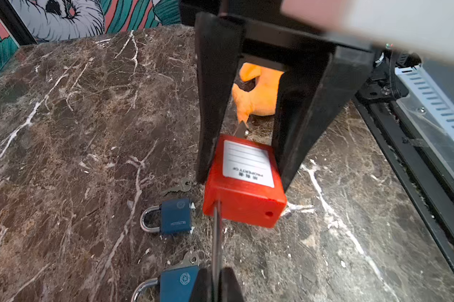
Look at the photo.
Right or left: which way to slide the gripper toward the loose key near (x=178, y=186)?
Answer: left
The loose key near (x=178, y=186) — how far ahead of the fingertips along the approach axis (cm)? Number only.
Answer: 20.3
